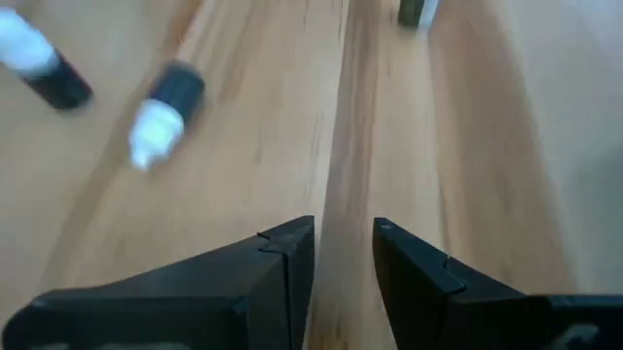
<question>How far in front of the tool tip does the black-tipped bottle located at x=31, y=57 sit along the gripper's axis, ignoring sideways offset?
Options: 4 centimetres | 8 centimetres | 18 centimetres | 38 centimetres</question>
<answer>4 centimetres</answer>
<question>i need the depth for the white cap located at x=157, y=132
Options: 58 centimetres | 6 centimetres | 13 centimetres | 27 centimetres</question>
<answer>13 centimetres</answer>
<question>What lateral correction lines the TCP up with the white cap located at x=157, y=132?
Options: 8 centimetres to the left | 8 centimetres to the right</question>
<answer>8 centimetres to the left</answer>
<question>Is the black-tipped bottle located at x=31, y=57 right of the gripper or left of it?
Options: left | right</question>
<answer>left</answer>
